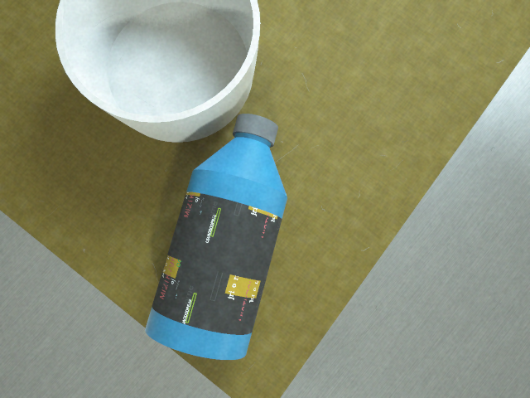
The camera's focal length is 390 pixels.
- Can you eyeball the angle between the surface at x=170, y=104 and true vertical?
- 90 deg
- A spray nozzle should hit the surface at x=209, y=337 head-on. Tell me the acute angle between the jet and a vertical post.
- 17 deg
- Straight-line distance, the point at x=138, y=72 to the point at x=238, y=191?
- 0.148 m
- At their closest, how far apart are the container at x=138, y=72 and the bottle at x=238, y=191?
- 0.008 m
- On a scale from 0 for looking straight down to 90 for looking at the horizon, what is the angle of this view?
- 8 deg
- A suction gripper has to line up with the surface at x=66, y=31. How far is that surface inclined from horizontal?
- 86 deg
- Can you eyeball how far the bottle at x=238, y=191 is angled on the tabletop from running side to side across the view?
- 75 deg
